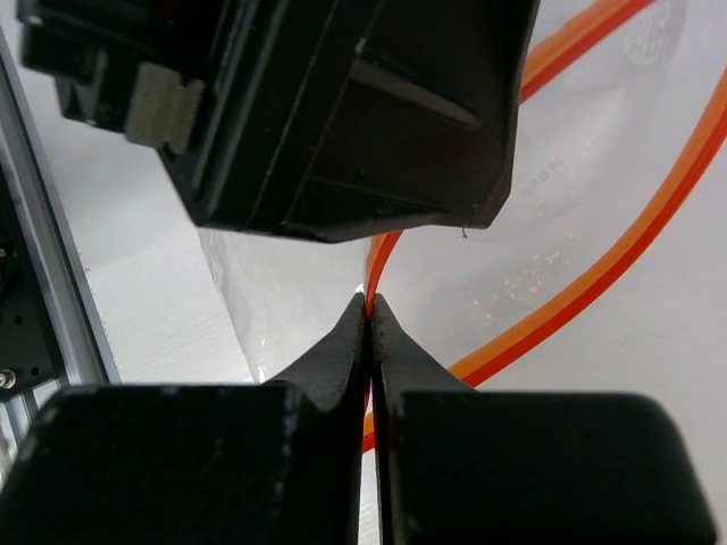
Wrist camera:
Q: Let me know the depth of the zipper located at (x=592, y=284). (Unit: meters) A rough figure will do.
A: 0.28 m
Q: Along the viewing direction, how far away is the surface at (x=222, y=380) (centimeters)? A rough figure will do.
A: 30 cm
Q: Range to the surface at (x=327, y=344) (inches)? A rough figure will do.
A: 4 in
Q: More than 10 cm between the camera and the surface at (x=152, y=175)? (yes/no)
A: yes
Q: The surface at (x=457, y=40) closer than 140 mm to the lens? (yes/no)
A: yes
